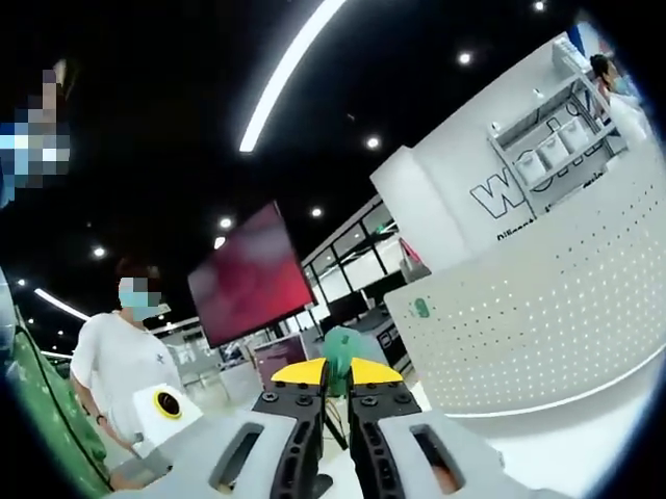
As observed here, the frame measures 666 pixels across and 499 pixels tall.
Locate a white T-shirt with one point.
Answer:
[116,358]

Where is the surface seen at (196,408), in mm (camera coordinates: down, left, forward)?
(135, 126, 131)

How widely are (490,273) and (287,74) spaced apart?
1564 mm

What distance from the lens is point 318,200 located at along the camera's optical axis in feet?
12.793

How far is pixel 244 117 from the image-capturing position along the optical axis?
1.796 meters

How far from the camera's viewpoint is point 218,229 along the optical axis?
10.630ft

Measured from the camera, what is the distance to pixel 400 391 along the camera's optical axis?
0.076 metres

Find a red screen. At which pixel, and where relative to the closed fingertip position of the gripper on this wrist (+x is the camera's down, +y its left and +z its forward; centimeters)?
(245, 281), offset (2.7, 32.5, 57.9)

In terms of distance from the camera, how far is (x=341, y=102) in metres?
2.140

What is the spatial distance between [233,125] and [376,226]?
9.890 ft

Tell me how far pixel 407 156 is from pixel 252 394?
4529 millimetres

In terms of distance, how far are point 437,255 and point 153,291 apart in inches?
216.58

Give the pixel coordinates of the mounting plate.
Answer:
(541, 323)

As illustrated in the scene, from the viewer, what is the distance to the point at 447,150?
231.6 cm

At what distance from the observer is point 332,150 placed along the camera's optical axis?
2.887 meters

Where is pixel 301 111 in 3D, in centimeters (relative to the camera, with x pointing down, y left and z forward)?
(-165.0, 40.0, 207.3)

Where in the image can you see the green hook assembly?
(339, 347)

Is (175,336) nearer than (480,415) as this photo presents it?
No

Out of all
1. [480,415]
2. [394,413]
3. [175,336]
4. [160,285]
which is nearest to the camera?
[394,413]

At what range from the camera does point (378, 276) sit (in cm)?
422.3

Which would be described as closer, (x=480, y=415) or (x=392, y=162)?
(x=480, y=415)
